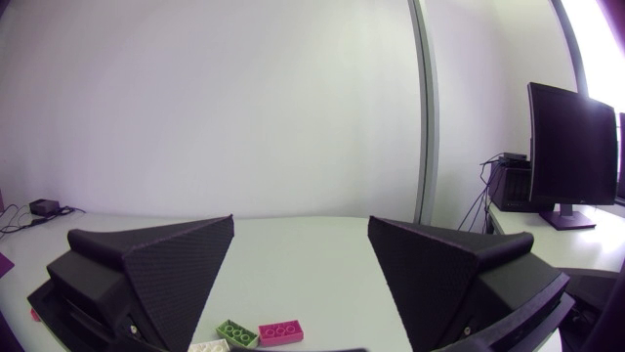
The offset in depth of the spot at (415, 137) relative to the spot at (309, 239) is 27 centimeters.
Weighing the spot at (252, 105) against the spot at (251, 245) for camera distance, the nearer is the spot at (251, 245).
From where the picture was taken, the spot at (377, 106) is about 85 centimeters away.
